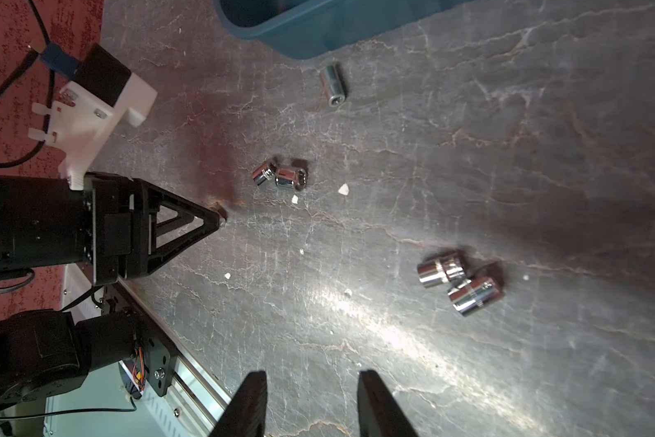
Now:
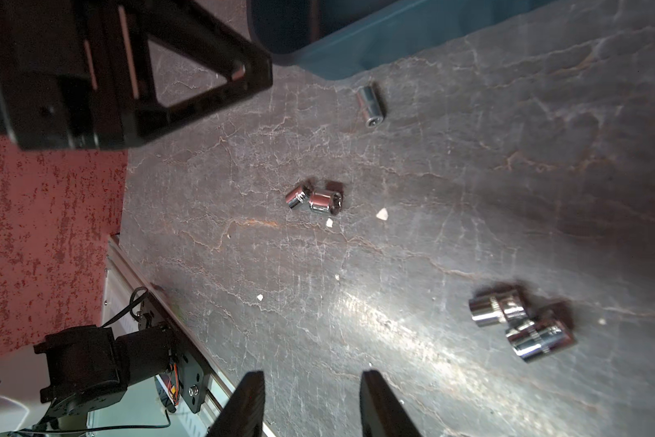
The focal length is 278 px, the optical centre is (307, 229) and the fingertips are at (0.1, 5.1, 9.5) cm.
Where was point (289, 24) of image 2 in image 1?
out of view
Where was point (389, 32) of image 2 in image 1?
[348, 11]
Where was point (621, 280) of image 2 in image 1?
[541, 240]
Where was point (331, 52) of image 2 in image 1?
[295, 29]
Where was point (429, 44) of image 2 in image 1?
[387, 27]
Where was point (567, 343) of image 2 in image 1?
[497, 296]
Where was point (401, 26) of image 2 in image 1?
[359, 6]
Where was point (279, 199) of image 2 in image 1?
[247, 178]
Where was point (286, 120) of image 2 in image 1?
[253, 99]
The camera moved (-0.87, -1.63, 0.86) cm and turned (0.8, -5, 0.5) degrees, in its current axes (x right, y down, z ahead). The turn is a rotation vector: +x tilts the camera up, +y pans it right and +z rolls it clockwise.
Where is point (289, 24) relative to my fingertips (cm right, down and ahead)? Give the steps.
Match in image 1: out of view, so can't triangulate
Estimated depth ≈ 22.7 cm
Right of the camera ≈ -1.4 cm
Down from the camera ≈ -15.7 cm
Offset = (right, down, depth) - fingertips = (-1.4, -15.7, 22.7) - (0.1, 5.1, 9.5) = (-1.5, -20.8, 13.2) cm
Between the fingers? no
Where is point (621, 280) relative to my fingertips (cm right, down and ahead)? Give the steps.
Match in image 1: (541, 240)
Lens distortion: small
Without the rotation = (541, 240) rotated by (-0.8, 5, -0.5) degrees = (586, 243)
Shift in y = 243 - 280 = -37 px
Pixels from centre = 243 - 229 = 14 px
Depth = (focal length * move down - pixels from centre * move ahead) / shift = (278 * (-1.63) - 14 * 0.86) / (-37) = (-453.14 - 12.04) / (-37) = -465.18 / (-37) = 12.6 cm
Right of the camera = (x - centre x) * depth / focal length = (621 - 307) * 12.6 / 278 = 14.2 cm
Down from the camera = (y - centre y) * depth / focal length = (280 - 229) * 12.6 / 278 = 2.3 cm
Offset = (right, down, depth) - fingertips = (14.2, 2.3, 12.6) - (0.1, 5.1, 9.5) = (14.1, -2.8, 3.1) cm
Between the fingers? no
